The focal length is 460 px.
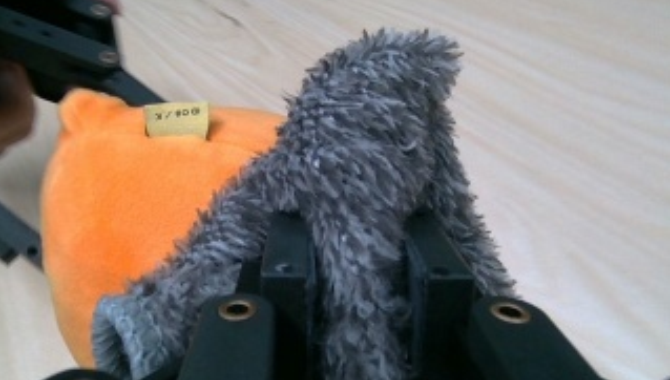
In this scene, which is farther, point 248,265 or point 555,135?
point 555,135

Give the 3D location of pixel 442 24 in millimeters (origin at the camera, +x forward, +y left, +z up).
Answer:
(363, -82, 128)

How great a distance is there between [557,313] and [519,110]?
136 millimetres

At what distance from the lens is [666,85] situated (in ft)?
0.936

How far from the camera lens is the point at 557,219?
8.93 inches

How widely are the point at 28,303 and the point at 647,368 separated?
280 millimetres

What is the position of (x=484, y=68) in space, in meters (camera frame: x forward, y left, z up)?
(0.317, -0.100, 0.082)

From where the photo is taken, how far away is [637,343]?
0.183m

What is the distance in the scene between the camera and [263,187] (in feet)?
0.303

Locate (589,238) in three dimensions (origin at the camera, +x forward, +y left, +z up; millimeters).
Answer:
(218, -116, -22)

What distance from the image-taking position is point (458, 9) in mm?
376

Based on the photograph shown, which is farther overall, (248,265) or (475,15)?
(475,15)

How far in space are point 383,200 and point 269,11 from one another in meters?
0.375

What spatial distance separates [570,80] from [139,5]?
40.6cm

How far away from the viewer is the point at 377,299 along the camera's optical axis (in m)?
0.079

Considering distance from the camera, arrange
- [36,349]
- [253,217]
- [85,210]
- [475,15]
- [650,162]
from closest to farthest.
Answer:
[253,217], [85,210], [36,349], [650,162], [475,15]

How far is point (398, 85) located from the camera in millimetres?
90

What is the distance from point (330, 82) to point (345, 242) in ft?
0.104

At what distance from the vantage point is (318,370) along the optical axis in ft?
0.254

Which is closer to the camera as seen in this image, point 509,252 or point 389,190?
point 389,190

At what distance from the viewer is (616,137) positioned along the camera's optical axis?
0.853 feet

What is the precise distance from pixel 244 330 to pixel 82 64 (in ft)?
0.486

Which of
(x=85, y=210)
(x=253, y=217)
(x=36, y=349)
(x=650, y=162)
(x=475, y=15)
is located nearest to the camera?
(x=253, y=217)
